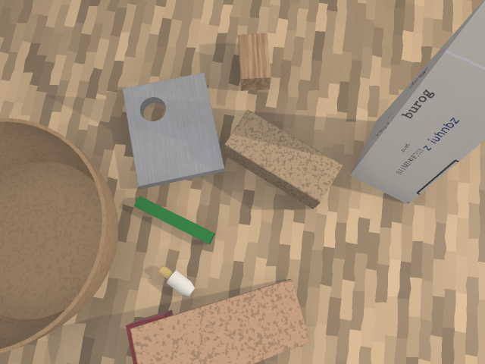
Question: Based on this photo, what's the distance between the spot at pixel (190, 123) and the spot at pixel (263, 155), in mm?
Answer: 91

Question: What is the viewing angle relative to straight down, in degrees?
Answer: 12

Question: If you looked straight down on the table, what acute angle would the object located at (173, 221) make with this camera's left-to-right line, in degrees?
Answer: 26

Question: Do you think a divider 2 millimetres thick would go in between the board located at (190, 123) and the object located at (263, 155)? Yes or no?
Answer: Yes

